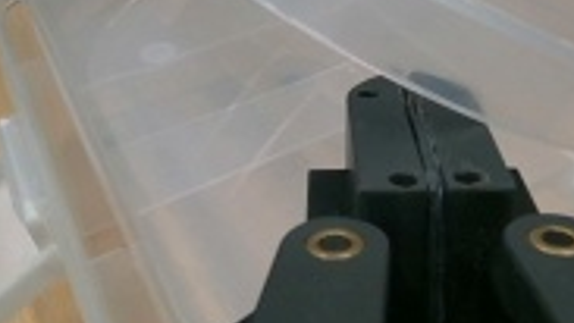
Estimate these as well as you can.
- does pixel (x=287, y=261) sit closer to the lens than pixel (x=534, y=92) does
- Yes.
- Pixel (x=443, y=114) further away than pixel (x=365, y=233)?
- Yes.
- In this image, is pixel (x=359, y=217) over 1 inch away from the camera?
- Yes.
- Does pixel (x=384, y=211) lie beyond 6 inches of the camera?
- No.
- How far does the camera sit from pixel (x=431, y=148)?
- About 4 inches.
- Let me check the distance from pixel (x=431, y=148) to pixel (x=287, y=261).
- About 1 inch.
- Next, the distance between pixel (x=443, y=114) and pixel (x=384, y=211).
- About 1 inch.
